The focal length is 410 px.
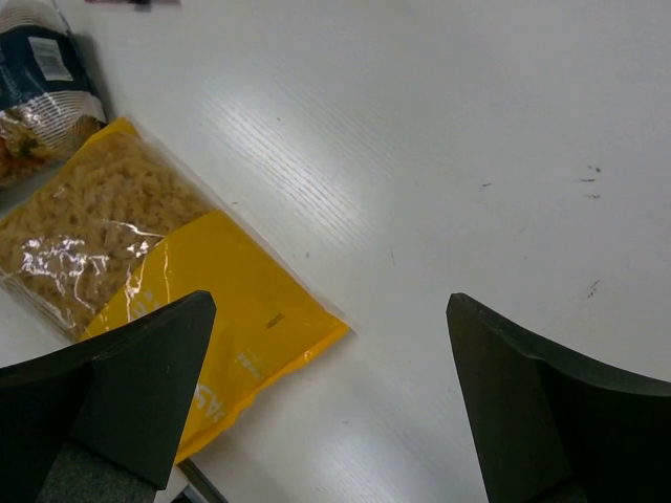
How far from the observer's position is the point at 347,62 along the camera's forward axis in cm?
36.0

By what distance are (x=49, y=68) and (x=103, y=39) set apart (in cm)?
7.3

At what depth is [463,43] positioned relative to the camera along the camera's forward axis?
1.148 ft

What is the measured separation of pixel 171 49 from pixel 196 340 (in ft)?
1.134

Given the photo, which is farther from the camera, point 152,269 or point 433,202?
point 433,202

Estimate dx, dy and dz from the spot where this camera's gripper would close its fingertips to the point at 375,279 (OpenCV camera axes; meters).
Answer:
(0.031, 0.006, 0.193)

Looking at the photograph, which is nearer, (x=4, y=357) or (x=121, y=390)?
(x=121, y=390)

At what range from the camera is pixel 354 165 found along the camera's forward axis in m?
0.351

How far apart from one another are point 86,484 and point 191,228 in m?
0.256

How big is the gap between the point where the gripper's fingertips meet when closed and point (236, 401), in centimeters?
19.7

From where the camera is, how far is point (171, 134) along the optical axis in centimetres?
37.3

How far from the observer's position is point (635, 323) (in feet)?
1.043

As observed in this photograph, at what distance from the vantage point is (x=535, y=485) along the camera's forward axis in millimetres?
82

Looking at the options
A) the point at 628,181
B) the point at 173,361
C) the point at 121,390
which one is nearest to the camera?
the point at 121,390

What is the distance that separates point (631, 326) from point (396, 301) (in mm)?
184

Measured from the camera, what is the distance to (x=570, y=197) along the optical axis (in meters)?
0.330

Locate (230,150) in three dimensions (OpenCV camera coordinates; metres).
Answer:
(-0.102, -0.087, 0.365)

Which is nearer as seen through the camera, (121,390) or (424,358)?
(121,390)

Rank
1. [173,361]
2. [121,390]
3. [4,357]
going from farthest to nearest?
[4,357] → [173,361] → [121,390]

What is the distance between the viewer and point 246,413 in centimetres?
34.5

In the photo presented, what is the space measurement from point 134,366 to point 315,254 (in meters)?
0.255

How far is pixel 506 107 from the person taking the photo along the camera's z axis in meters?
0.342

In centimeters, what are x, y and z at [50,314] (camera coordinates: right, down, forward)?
(-22.5, 5.1, 31.1)

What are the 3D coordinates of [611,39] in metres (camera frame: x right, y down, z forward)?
(0.222, -0.174, 0.338)

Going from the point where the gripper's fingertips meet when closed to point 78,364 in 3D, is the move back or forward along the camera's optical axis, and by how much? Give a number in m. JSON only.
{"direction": "back", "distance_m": 0.068}

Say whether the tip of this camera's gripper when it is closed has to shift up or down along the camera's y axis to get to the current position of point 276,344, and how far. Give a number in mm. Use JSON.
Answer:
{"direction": "down", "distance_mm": 53}

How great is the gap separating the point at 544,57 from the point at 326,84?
0.608ft
